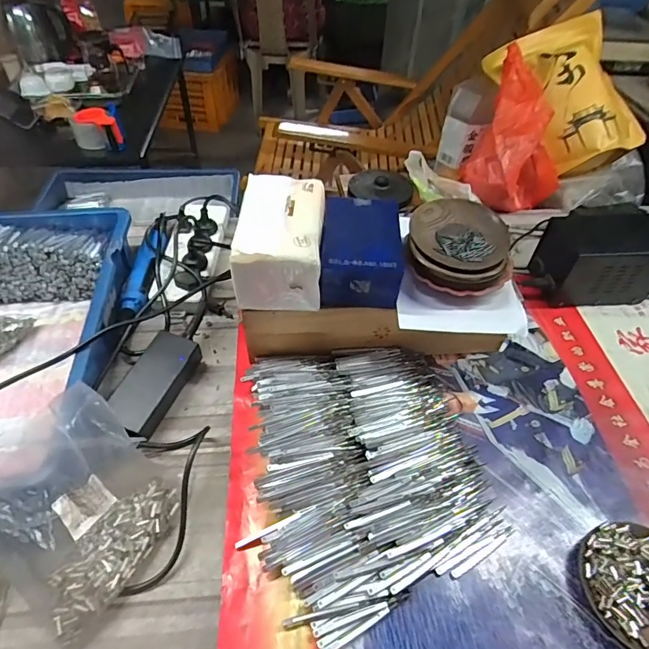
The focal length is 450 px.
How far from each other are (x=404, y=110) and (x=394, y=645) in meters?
1.584

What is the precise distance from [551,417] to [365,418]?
23.5 centimetres

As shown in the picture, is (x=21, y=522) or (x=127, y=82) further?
(x=127, y=82)

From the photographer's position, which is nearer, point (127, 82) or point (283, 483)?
point (283, 483)

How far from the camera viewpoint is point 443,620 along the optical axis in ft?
1.328

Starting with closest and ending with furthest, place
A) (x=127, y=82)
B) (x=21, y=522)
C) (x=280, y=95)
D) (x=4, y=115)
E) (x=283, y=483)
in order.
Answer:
(x=21, y=522) → (x=283, y=483) → (x=4, y=115) → (x=127, y=82) → (x=280, y=95)

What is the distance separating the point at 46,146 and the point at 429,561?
1.307 meters

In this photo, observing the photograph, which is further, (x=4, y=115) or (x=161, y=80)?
(x=161, y=80)

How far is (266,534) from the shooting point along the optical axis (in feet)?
1.431

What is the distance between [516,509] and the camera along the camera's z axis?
473mm

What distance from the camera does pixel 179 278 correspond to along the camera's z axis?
62.8 centimetres

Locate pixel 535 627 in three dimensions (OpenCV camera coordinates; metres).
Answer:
(0.187, 0.268, 0.401)

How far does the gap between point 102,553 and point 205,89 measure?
6.746ft

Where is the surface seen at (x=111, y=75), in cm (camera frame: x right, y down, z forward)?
(-63.0, -73.3, 134.4)

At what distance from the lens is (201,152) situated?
216.1 centimetres

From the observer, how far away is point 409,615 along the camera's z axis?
0.407 m

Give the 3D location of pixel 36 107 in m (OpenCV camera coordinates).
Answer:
(-0.750, -0.565, 1.187)

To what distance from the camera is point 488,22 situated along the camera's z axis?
1.288 meters

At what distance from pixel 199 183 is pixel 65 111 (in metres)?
0.500

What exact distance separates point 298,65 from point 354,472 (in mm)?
1936

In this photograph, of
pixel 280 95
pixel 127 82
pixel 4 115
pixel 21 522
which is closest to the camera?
pixel 21 522

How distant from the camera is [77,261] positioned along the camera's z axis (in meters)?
0.610

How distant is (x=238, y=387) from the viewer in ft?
1.848
